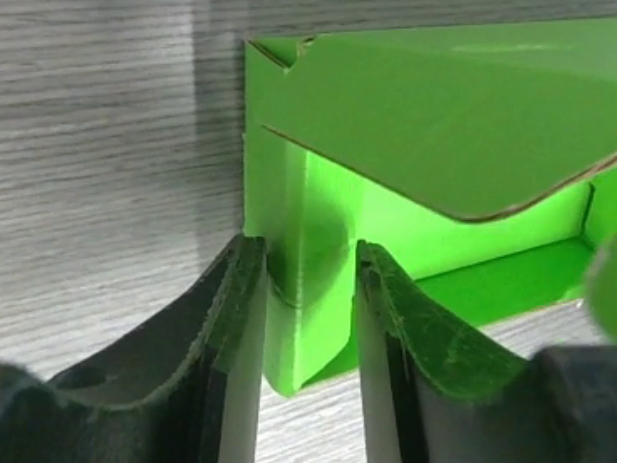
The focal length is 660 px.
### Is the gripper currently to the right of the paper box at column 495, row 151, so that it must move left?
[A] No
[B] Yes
A

